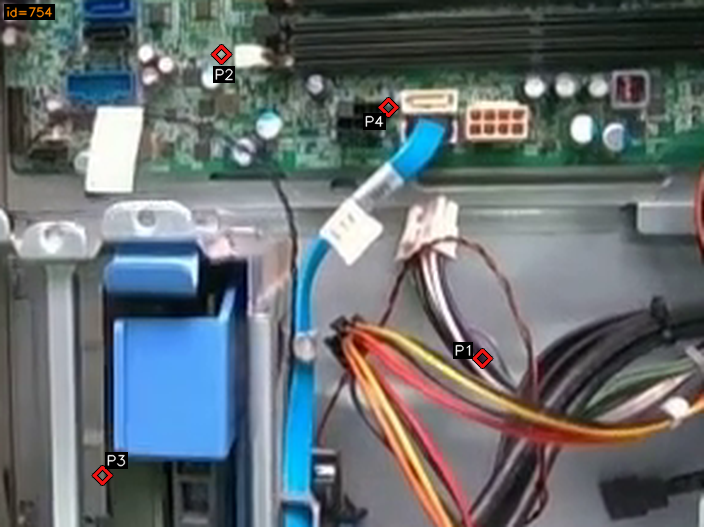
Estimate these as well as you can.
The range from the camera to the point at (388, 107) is 311 millimetres.
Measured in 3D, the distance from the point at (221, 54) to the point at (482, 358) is 127 millimetres.
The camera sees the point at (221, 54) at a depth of 311 millimetres.
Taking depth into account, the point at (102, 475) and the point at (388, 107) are 166 millimetres apart.
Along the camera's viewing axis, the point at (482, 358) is 298 millimetres out.
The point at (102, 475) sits 187 millimetres from the camera.
